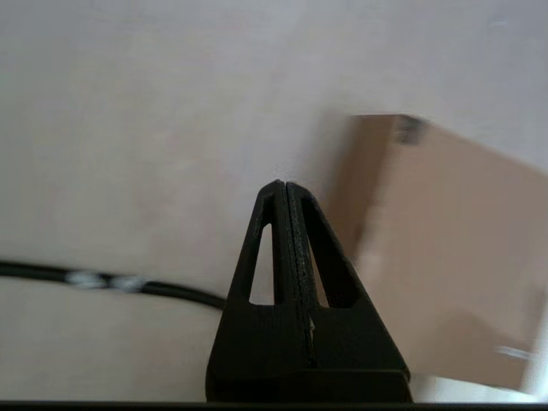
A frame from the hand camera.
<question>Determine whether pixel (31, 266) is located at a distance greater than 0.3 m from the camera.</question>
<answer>yep</answer>
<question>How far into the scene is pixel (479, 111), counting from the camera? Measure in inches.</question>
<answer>24.8</answer>
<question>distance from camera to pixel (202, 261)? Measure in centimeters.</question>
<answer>54.6</answer>
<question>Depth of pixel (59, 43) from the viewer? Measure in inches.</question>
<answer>17.8</answer>
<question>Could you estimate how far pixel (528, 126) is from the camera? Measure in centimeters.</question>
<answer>66.0</answer>
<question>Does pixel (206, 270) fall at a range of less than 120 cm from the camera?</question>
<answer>yep</answer>
